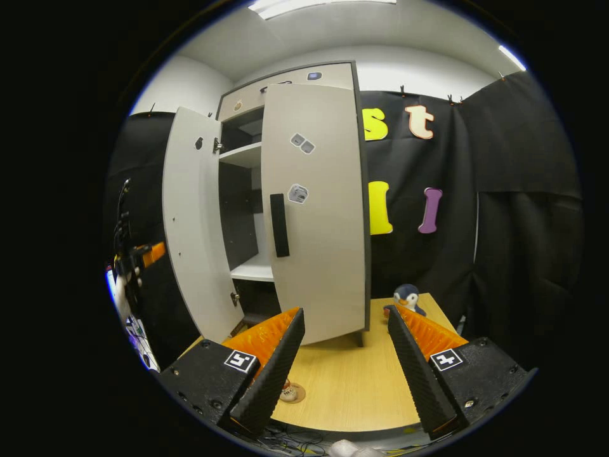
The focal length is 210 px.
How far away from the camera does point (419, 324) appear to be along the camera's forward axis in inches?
3.82

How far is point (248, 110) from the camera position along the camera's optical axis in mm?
529

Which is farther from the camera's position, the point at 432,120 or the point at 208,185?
the point at 432,120

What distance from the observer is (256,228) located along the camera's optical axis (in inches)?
34.80

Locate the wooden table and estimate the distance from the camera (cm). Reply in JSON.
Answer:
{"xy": [347, 387], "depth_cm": 42.4}

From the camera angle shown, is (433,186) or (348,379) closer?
(348,379)

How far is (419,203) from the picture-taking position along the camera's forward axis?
3.424ft

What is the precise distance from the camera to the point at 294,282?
19.03 inches

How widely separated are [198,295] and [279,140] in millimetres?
511

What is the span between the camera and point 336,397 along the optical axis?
0.392 meters

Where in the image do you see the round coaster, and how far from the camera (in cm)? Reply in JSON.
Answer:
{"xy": [299, 397], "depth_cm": 39.0}

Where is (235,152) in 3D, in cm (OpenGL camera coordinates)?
(-21.0, 25.7, -55.7)

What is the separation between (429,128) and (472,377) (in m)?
1.396

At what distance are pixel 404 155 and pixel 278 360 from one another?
4.027ft

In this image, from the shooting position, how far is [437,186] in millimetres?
1019

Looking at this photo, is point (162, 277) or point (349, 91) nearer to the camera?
point (349, 91)

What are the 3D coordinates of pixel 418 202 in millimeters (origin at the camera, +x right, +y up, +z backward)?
(631, 184, -1043)

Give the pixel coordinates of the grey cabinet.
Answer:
[290, 76]

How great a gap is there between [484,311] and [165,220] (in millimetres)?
1629

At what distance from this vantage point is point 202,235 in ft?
1.879

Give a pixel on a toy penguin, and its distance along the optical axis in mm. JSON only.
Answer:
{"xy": [406, 298], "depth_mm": 641}
